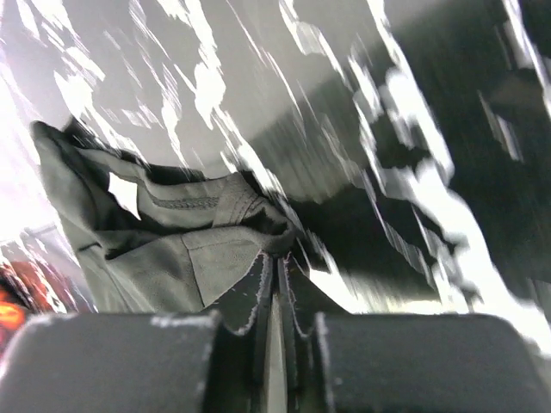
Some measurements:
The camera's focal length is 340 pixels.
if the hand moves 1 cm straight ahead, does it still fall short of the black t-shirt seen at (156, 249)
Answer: Yes.
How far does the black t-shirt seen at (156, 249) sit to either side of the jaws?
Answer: Left 6.8 cm.
